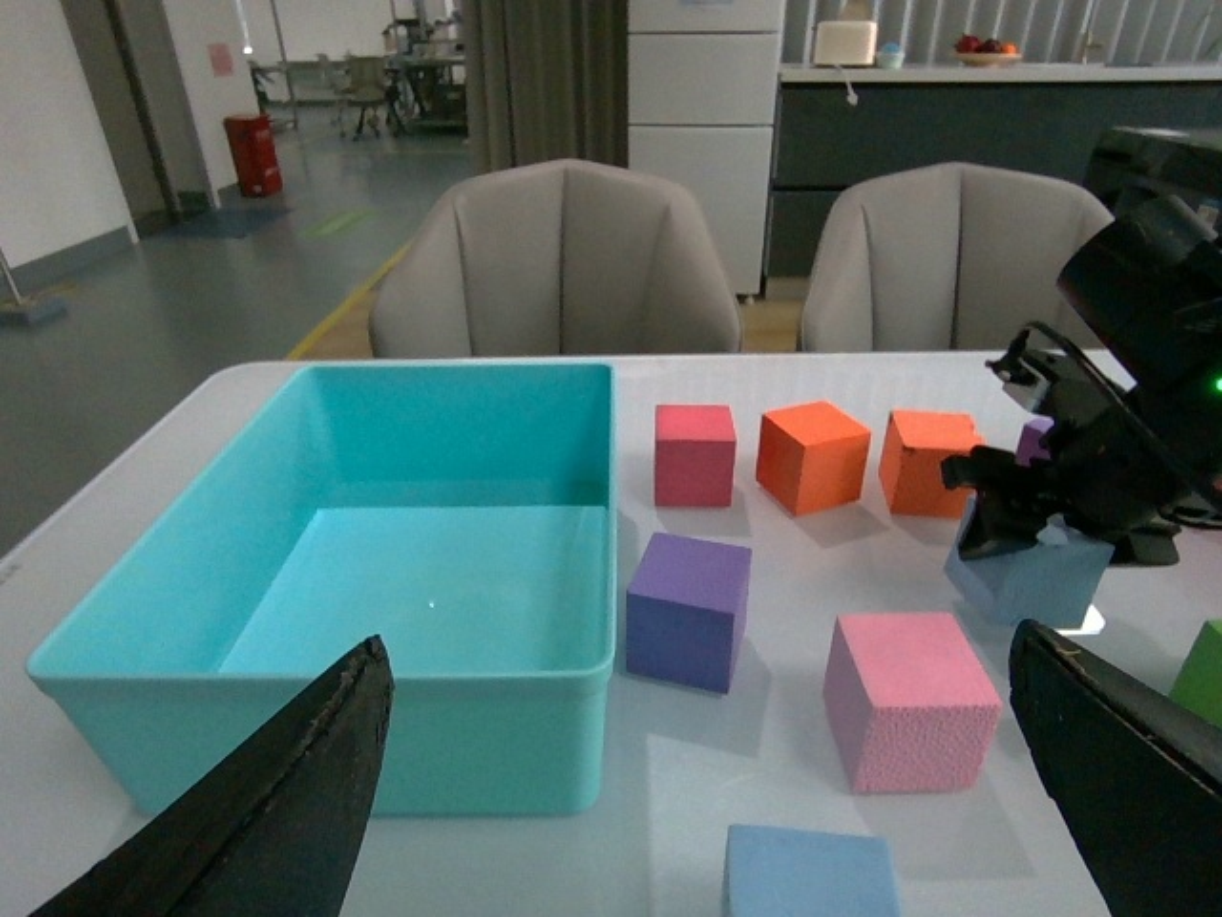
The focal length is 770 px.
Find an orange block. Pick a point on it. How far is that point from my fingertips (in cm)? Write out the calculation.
Where the fingertips would meet: pixel (677, 630), depth: about 10.2 cm
Orange block: pixel (812, 447), depth: about 54.0 cm
Forward = object depth - fingertip depth = 54.0 - 10.2 = 43.8 cm
Right of the fingertips: about 13.4 cm
Down from the fingertips: about -3.7 cm
Total distance = sqrt(forward^2 + right^2 + down^2) = sqrt(43.8^2 + 13.4^2 + (-3.7)^2) = 46.0 cm
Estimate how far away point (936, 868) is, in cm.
33.2
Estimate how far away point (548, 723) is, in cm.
30.9
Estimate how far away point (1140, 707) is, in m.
0.08
